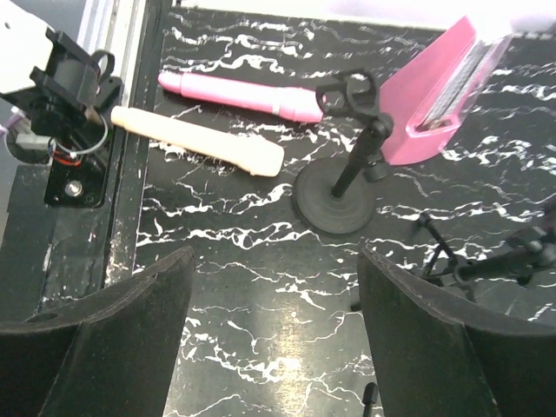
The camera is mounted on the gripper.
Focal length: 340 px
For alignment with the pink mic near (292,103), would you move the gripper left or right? Right.
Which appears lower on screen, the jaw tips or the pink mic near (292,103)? The jaw tips.
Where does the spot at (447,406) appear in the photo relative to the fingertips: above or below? Below.
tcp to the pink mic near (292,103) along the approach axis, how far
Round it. 33 centimetres.
